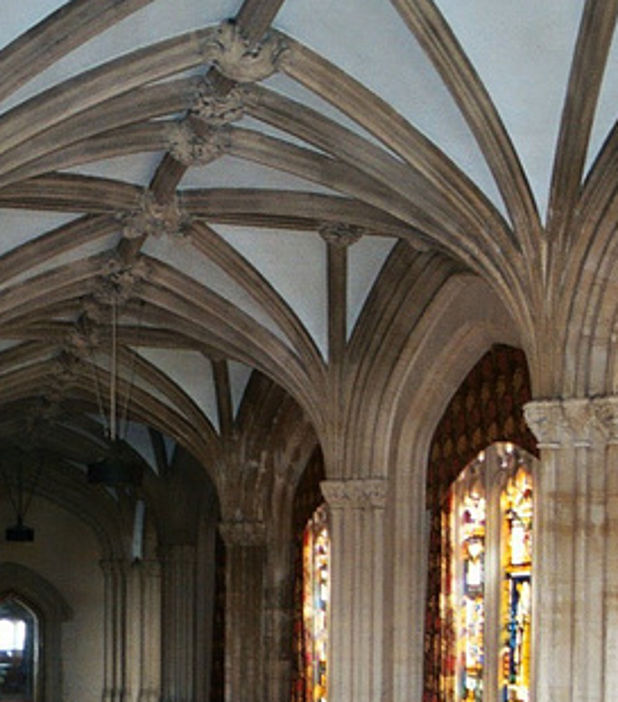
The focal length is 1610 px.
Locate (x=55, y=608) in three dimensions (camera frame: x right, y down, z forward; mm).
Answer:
(-4199, 4256, 26581)

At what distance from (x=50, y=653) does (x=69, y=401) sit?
273 inches

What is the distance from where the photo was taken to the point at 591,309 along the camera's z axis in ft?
30.0

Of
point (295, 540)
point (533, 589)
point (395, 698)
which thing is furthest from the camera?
point (295, 540)

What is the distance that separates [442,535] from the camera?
1262cm

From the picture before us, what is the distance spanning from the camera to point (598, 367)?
9146 millimetres

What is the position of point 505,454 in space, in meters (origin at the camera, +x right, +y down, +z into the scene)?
(1.46, 0.76, 11.82)

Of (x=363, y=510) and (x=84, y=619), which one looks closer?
(x=363, y=510)

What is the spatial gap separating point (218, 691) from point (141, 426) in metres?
4.28

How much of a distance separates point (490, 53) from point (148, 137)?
8.75 ft

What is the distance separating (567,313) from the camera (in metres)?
9.28

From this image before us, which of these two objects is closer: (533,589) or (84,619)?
(533,589)

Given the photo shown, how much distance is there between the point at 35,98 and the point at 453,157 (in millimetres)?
2440

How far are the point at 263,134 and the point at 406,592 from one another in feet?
13.9

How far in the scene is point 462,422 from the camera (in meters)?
12.4

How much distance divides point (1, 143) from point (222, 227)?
3.62 m

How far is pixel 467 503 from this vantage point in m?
12.4

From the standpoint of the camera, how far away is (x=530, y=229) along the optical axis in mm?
9480

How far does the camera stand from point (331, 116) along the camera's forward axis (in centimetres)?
994

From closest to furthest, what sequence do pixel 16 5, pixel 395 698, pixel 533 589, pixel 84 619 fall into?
pixel 16 5, pixel 533 589, pixel 395 698, pixel 84 619

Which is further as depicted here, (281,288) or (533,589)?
(281,288)

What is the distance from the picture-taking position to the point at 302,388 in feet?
45.1

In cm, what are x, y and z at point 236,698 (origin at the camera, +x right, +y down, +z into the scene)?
(-81, 384, 1758)
